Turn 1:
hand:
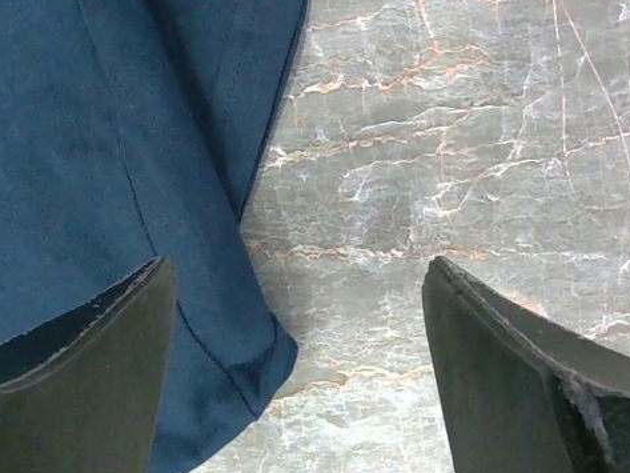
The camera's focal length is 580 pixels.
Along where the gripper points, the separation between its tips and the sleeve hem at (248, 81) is 73 millimetres.
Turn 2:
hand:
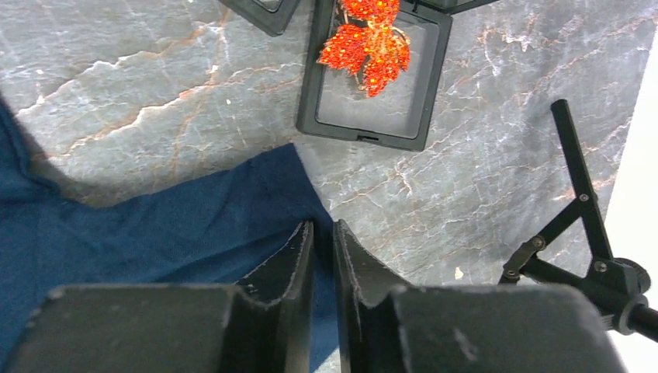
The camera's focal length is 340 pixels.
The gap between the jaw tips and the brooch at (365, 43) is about 82 millimetres.
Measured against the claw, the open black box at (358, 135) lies right.
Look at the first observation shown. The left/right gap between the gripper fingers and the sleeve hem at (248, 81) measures 18 millimetres left.
